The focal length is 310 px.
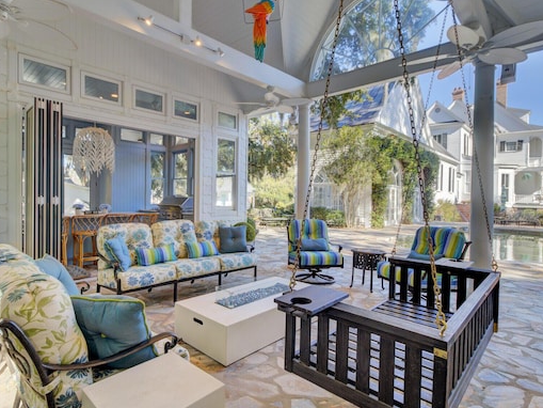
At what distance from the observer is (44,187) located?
13.7 ft

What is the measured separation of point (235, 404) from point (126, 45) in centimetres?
597

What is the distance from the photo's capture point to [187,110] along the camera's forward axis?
21.6ft

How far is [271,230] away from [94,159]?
25.0ft

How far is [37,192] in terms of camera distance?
414 cm

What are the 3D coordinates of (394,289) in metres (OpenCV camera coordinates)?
(1.18, 0.83, 3.07)

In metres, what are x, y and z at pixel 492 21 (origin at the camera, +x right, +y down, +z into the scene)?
(3.03, -2.50, 4.47)

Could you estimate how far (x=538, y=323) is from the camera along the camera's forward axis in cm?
354

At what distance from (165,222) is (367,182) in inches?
356

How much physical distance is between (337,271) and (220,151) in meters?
3.78

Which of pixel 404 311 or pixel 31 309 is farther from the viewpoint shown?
pixel 404 311

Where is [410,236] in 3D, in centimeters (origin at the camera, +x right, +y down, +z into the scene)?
(457, 108, 1057)

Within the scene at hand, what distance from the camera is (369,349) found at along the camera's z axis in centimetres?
134

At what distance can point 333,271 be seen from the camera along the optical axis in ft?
19.2

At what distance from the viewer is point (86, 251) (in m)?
6.07

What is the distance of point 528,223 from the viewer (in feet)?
42.3

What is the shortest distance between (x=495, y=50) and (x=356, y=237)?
6901 mm

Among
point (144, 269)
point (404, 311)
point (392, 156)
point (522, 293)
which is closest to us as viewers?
point (404, 311)

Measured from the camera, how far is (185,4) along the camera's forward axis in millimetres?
4247

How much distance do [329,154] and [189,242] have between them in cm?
852

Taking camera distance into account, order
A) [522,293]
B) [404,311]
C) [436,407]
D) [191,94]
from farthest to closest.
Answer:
[191,94], [522,293], [404,311], [436,407]

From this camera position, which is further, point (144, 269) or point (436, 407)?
point (144, 269)

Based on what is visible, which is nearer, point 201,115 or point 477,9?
point 477,9
